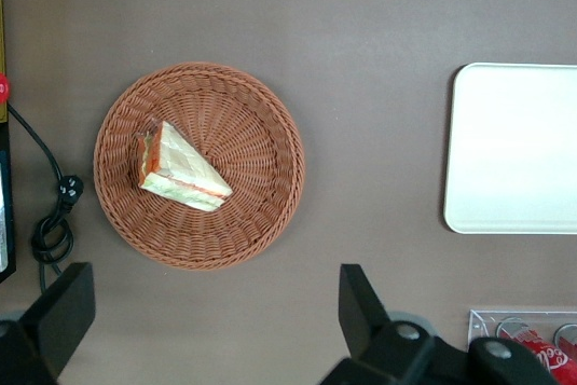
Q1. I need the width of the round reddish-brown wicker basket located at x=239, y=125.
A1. roughly 290 mm

